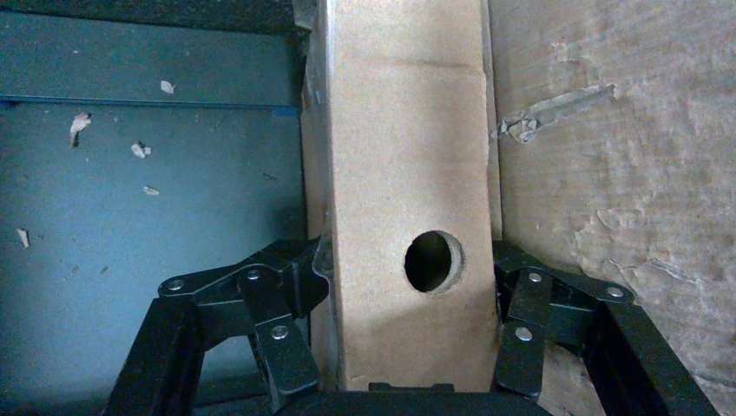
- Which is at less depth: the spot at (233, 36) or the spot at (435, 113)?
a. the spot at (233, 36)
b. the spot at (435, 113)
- b. the spot at (435, 113)
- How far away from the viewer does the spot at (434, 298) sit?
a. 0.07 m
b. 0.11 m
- b. 0.11 m
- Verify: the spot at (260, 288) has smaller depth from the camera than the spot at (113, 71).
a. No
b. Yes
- b. Yes
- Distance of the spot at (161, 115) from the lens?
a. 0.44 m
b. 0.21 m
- b. 0.21 m
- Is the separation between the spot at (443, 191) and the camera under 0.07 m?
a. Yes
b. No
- b. No
